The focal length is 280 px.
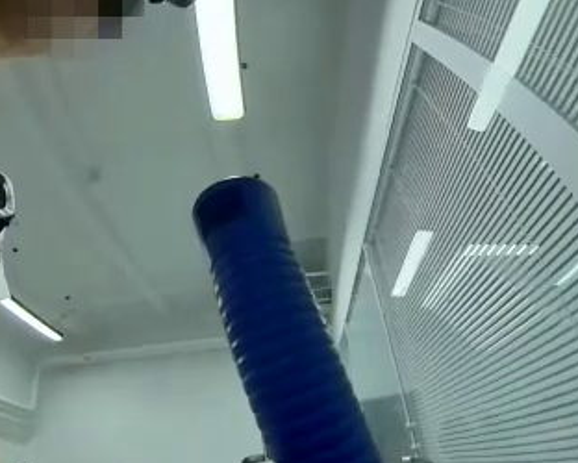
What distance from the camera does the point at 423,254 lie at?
106.7cm

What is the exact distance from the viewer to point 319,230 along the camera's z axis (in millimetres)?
3792

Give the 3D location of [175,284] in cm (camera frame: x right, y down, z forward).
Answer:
(-167.4, 69.5, 405.6)

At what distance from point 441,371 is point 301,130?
2579 mm

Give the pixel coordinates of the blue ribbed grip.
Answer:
(304, 387)

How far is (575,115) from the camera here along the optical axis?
0.38 metres

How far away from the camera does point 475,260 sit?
0.71m

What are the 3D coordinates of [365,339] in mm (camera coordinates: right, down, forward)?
(593, 840, 2019)

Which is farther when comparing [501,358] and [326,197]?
[326,197]

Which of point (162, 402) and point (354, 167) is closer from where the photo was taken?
point (354, 167)

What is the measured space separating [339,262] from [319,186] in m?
0.97

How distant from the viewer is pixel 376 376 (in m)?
1.73

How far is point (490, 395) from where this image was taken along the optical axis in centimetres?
56.4

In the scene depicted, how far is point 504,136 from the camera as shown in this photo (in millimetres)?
594

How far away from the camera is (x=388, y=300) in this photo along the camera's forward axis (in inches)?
58.89

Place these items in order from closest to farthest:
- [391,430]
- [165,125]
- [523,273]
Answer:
1. [523,273]
2. [391,430]
3. [165,125]

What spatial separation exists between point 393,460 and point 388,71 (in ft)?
7.76

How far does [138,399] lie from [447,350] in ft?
15.41
